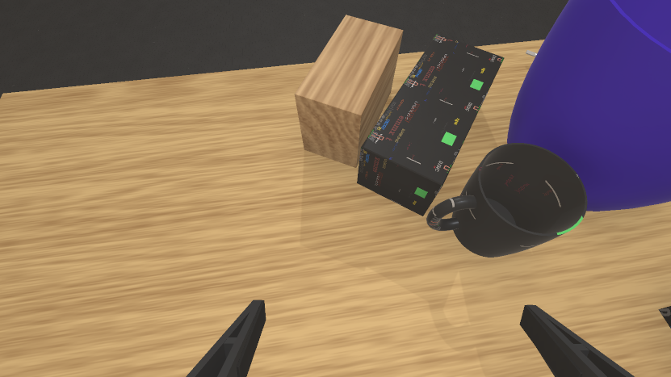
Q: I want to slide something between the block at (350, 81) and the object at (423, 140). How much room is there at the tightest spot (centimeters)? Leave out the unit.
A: 1
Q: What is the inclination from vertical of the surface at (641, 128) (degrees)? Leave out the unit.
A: 1
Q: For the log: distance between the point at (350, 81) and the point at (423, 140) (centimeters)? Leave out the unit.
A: 8
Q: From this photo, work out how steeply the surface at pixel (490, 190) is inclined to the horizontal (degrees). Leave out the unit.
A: 81
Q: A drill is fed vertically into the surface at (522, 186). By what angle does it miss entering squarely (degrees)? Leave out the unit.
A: 84
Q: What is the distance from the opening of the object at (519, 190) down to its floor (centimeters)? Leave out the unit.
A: 7
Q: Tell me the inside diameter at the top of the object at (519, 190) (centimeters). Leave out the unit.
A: 7
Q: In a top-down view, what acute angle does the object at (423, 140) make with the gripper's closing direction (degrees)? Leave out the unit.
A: 61
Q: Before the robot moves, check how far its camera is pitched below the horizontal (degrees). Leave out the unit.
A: 62
